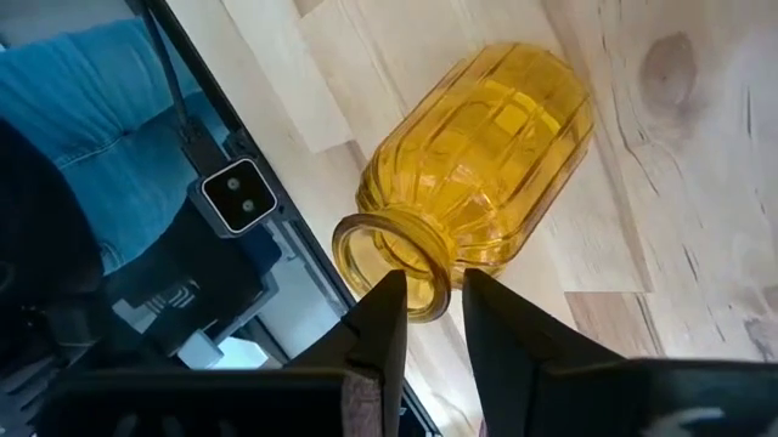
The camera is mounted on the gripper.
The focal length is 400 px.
Q: how far are the fingertips from the yellow vase? About 0.032 m.
